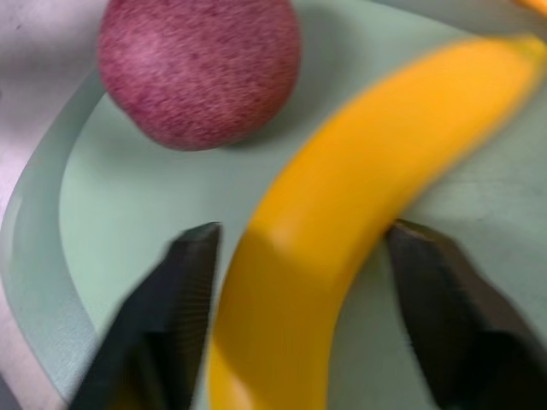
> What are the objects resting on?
A pale green plate or tray
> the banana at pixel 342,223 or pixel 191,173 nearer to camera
banana at pixel 342,223
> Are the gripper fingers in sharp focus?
No, the dark gripper fingers look blurry.
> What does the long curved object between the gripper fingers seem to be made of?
It seems to be made of smooth, shiny plastic.
